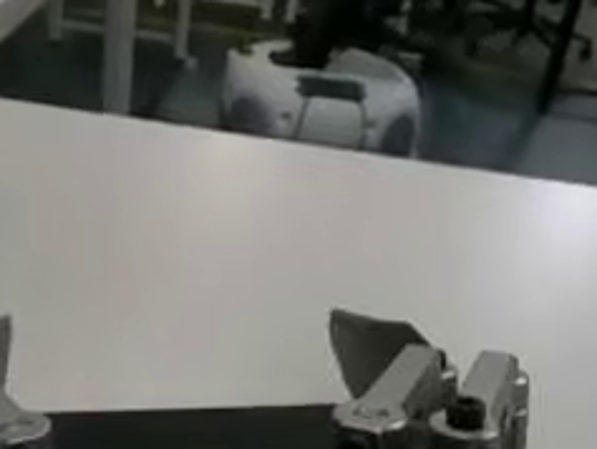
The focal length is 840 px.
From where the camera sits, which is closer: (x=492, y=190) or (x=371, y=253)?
(x=371, y=253)

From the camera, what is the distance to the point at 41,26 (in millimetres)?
3260

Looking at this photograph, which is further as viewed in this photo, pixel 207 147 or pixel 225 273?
pixel 207 147

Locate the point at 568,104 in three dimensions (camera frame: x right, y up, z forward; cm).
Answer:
(100.3, 45.4, 329.6)

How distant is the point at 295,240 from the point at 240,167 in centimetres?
9.6

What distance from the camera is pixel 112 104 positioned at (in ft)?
6.373

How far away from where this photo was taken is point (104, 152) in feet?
1.854

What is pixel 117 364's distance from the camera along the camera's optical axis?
38.3 centimetres

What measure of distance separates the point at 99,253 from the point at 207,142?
0.172 meters

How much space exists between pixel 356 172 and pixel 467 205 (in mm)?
79

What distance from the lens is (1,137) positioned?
1.848ft

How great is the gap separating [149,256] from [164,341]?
76 mm

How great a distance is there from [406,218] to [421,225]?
1.1 cm

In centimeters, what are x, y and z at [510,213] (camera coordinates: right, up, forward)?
(14.0, 0.8, 58.6)

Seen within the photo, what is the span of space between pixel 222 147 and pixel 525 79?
3.100 m

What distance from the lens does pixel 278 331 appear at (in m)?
0.429

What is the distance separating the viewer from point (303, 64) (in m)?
2.458

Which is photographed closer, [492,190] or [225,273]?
[225,273]

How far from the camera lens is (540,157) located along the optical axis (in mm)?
2812

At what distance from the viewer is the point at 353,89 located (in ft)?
7.632

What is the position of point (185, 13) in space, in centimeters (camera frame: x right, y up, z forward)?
(-44.9, 82.1, 321.8)
